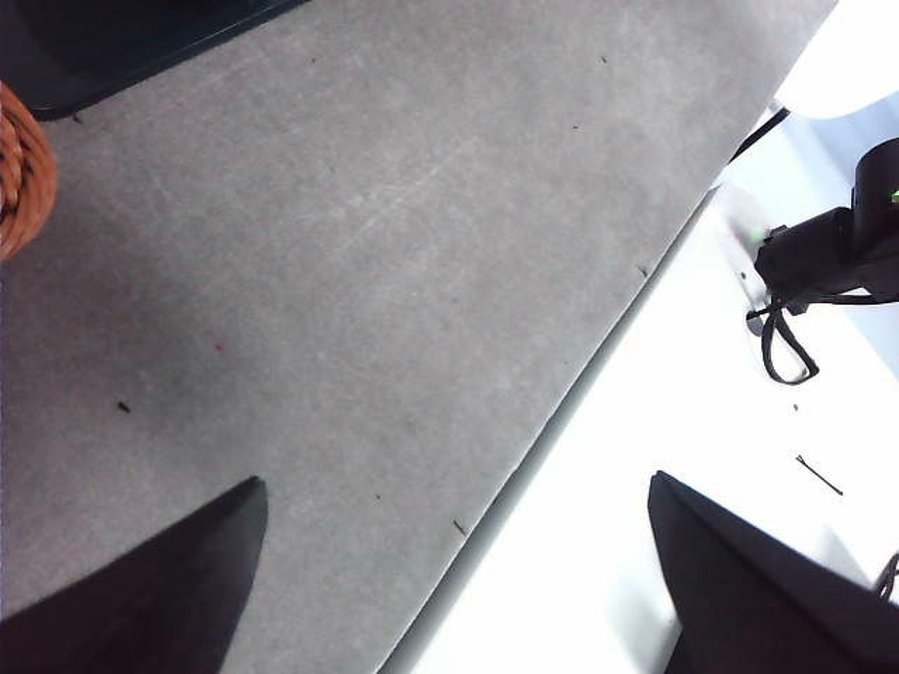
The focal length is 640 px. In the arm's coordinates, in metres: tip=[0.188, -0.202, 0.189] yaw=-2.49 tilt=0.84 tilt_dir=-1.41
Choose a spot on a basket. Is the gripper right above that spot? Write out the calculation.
Basket: pixel (25, 157)
Spot straight below the gripper: (270, 539)
Offset right in the picture ≈ -0.101 m
Offset up in the picture ≈ 0.107 m
Picture right, in the arm's axes = (cos(yaw), sin(yaw)) = (cos(-2.49), sin(-2.49)) = (-0.795, -0.606)
Picture up, in the arm's axes = (-sin(yaw), cos(yaw)) = (0.606, -0.795)
Move = offset right × picture right + offset up × picture up = -0.101 × (-0.795, -0.606) + 0.107 × (0.606, -0.795) = (0.145, -0.024) m
Goal = tip + move = (0.188, -0.202) + (0.145, -0.024) = (0.333, -0.226) m
Length of the move = √(0.145² + (-0.024)²) = 0.147 m
Lined up (within 0.02 m)? 0.147 ≥ 0.02, so no
